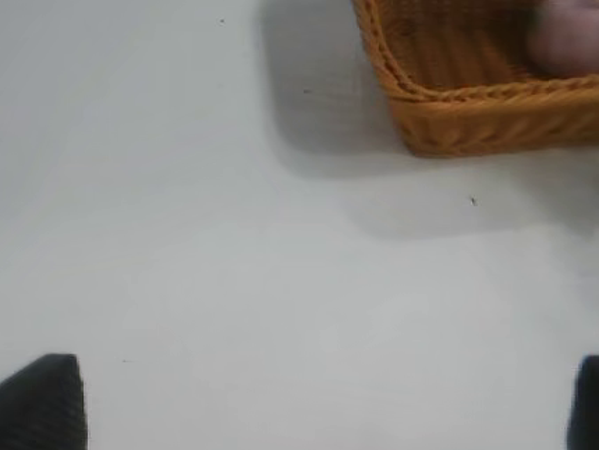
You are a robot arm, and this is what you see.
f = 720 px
Is pixel column 191, row 105 more distant from the camera than 100 cm? True or false? false
whats closer to the camera pixel column 130, row 6 or pixel column 261, row 277 pixel column 261, row 277
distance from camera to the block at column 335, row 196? not in this picture
